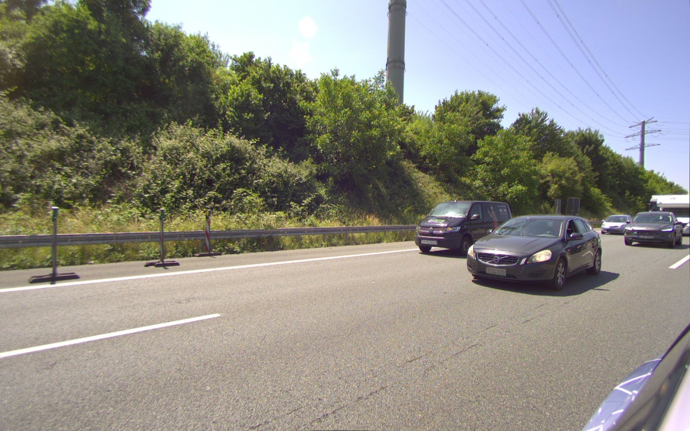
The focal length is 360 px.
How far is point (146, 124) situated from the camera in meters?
18.8

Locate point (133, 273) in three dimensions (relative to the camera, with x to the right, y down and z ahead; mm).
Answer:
(-4786, 1389, 8267)

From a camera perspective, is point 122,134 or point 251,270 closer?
point 251,270

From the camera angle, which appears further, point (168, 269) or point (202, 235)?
point (202, 235)

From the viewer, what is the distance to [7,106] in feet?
51.4

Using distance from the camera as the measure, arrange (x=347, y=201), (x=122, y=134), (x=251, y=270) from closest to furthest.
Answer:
(x=251, y=270) < (x=122, y=134) < (x=347, y=201)

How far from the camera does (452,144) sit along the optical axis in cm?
3315

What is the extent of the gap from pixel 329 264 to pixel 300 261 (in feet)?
2.93

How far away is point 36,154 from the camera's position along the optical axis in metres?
13.7

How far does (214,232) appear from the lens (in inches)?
493

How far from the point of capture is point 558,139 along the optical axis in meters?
52.2

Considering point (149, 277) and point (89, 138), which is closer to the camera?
point (149, 277)

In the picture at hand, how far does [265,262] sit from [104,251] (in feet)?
15.4

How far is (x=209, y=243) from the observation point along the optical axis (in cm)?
1258

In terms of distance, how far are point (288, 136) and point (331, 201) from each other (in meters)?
7.44

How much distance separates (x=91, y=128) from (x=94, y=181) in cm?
378

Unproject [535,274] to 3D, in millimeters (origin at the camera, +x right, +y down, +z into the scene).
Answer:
(3695, 1153, 6763)

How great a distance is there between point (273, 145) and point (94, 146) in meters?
10.0

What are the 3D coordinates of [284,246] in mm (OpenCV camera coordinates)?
(-2205, 1342, 13983)

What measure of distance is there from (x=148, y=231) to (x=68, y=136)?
656 cm

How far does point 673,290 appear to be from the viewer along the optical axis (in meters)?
6.97

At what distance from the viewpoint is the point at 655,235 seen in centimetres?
1649

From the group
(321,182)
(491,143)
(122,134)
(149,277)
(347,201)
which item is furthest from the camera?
(491,143)
